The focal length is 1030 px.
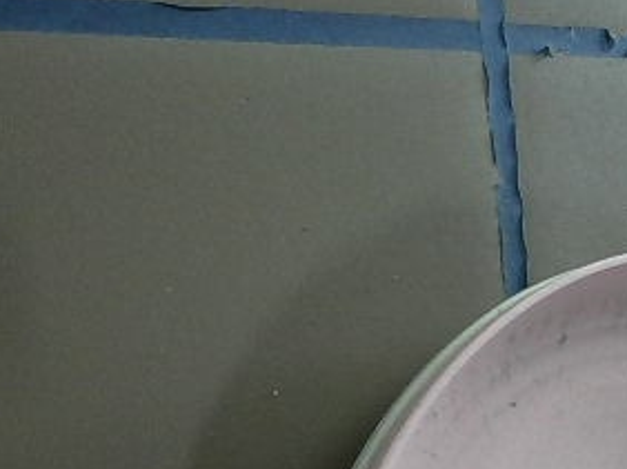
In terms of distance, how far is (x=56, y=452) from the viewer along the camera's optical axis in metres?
0.263

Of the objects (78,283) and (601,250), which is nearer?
(78,283)

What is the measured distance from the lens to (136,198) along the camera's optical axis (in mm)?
275

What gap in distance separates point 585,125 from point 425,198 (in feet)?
0.220

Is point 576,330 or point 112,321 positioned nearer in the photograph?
point 112,321

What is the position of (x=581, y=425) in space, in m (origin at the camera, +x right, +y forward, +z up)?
(0.079, 0.302, -0.057)

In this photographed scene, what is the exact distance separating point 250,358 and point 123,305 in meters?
0.036

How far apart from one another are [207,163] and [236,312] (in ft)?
0.133

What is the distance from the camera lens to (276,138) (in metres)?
0.291

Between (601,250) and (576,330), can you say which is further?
(601,250)

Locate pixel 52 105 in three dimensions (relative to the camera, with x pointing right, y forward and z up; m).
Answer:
(-0.064, 0.269, 0.032)

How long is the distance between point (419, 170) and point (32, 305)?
114 mm

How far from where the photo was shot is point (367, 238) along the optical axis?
0.300 m

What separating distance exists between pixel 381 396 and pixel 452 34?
0.113m

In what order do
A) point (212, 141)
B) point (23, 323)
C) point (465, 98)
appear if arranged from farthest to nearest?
1. point (465, 98)
2. point (212, 141)
3. point (23, 323)

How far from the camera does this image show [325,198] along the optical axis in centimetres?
29.6

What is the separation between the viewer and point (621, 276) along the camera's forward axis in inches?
11.17

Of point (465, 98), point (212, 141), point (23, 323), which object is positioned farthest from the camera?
point (465, 98)

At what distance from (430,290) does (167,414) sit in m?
0.083

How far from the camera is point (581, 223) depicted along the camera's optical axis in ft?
1.085

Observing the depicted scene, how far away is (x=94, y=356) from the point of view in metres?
0.268

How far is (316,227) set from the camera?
0.294 meters

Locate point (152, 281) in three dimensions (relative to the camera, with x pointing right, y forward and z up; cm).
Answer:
(-4.1, 27.5, -1.2)
